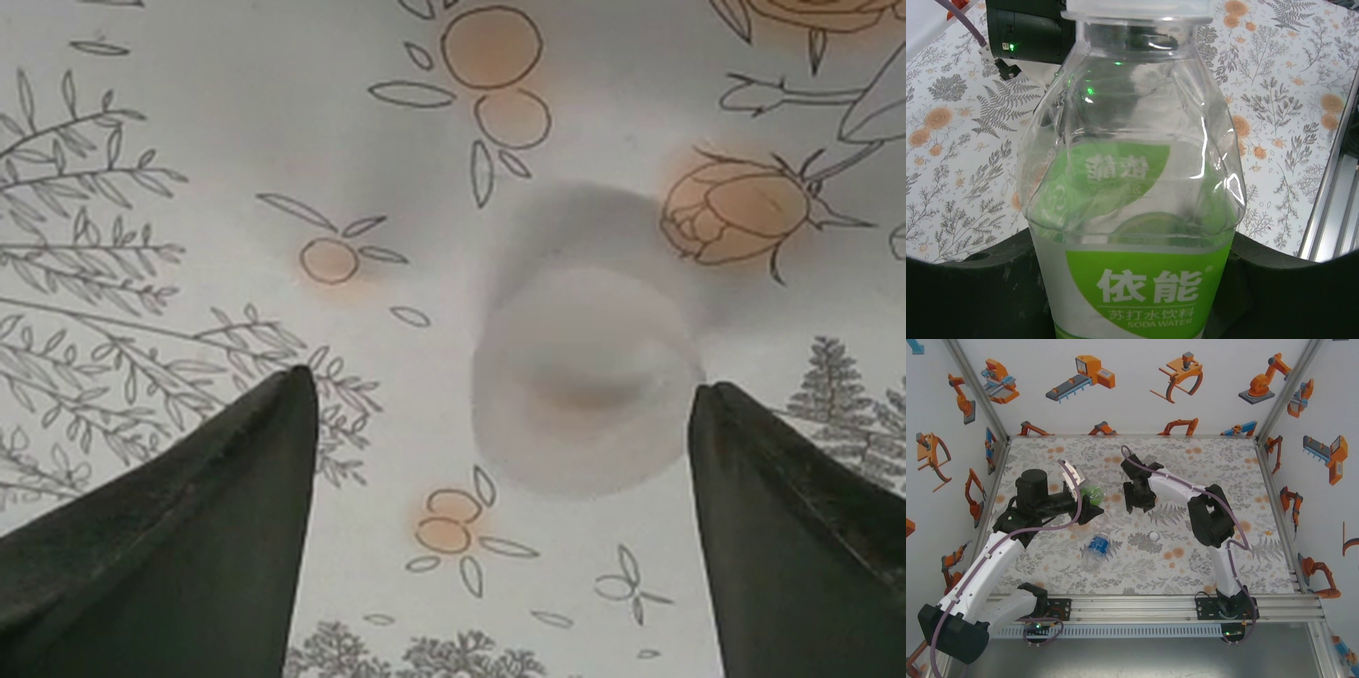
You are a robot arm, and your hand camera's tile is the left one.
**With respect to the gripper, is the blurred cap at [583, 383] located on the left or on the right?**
right

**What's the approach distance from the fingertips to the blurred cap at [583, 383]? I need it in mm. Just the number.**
11

